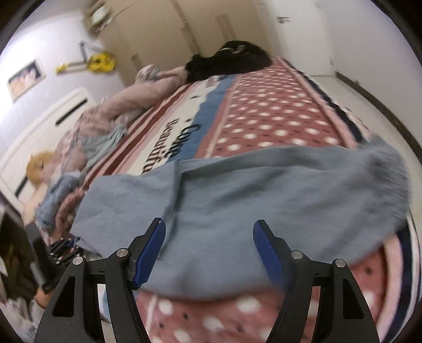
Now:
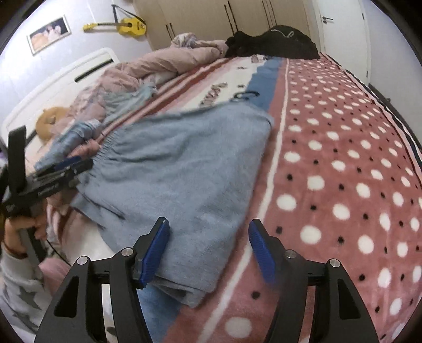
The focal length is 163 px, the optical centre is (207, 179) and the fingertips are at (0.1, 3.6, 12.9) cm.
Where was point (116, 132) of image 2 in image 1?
[96, 179]
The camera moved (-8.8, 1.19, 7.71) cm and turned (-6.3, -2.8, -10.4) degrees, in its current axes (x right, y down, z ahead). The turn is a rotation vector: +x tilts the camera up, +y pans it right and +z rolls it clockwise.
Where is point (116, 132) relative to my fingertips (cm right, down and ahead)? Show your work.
In image 1: (96, 179)
Lens distortion: too large to triangulate
Depth ≈ 25.4 cm
Right of the camera ≈ -16.4 cm
Down from the camera ≈ -8.6 cm
Offset = (right, down, depth) − fingertips = (-16.4, -8.6, 25.4) − (0.1, 3.6, 12.9) = (-16.5, -12.2, 12.5) cm
Between the fingers? no
